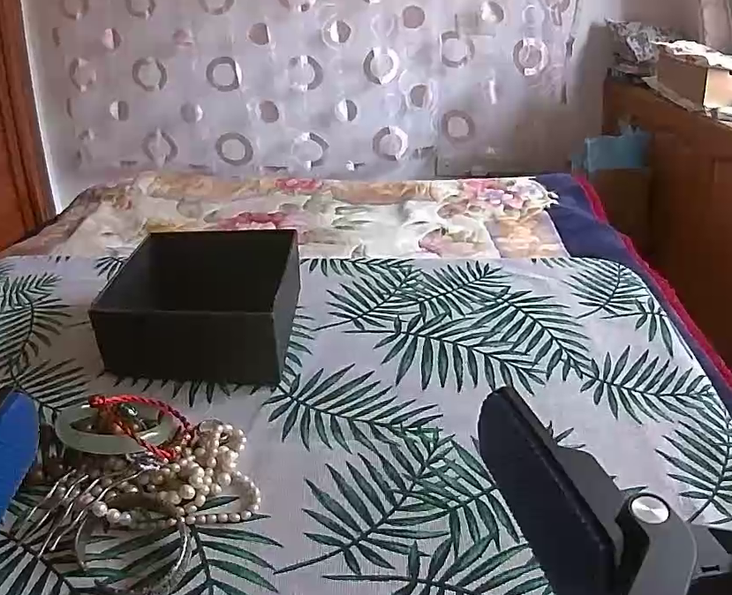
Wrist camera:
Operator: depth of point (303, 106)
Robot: It's roughly 209.2 cm from the lens.
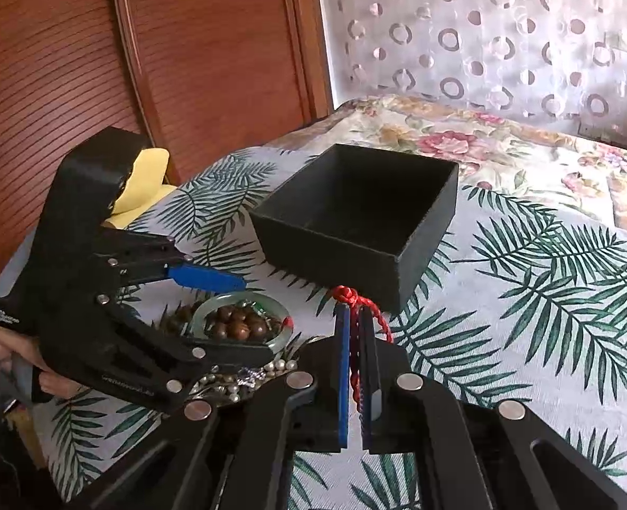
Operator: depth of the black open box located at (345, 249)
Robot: It's roughly 20.4 cm from the lens.
